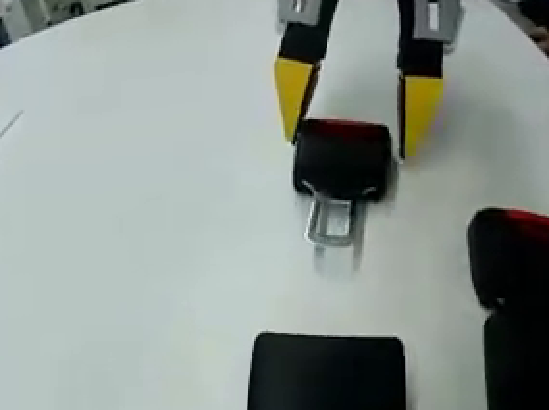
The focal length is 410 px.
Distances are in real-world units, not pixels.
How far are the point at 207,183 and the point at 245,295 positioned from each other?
0.086 m

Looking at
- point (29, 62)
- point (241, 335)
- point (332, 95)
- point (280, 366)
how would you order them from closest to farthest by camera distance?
point (280, 366) < point (241, 335) < point (332, 95) < point (29, 62)

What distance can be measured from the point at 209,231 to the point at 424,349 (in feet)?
0.404

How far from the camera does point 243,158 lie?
259 mm

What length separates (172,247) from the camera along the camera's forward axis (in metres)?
0.211

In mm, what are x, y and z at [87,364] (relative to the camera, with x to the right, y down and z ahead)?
(-89, 68, 166)

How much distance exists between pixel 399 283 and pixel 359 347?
70mm

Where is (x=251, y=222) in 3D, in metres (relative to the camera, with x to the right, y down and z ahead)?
(-0.012, 0.009, 0.217)

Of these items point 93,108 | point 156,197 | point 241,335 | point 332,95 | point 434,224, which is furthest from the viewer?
point 93,108

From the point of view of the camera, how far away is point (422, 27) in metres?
0.204

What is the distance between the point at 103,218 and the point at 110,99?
0.171 m

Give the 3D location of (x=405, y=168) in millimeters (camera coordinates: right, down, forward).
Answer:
(78, -25, 241)

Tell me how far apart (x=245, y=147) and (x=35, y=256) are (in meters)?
0.149

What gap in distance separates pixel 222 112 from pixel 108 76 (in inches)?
7.29

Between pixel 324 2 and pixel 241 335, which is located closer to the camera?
pixel 241 335

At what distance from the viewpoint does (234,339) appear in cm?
16.8

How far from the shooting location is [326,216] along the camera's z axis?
20.6 centimetres

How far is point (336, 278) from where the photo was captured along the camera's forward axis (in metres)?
0.186

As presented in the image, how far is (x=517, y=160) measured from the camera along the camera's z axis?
0.246 meters

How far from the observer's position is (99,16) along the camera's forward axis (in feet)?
2.136

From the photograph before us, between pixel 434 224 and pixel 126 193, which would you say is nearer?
pixel 434 224

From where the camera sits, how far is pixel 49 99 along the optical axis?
39.6 cm
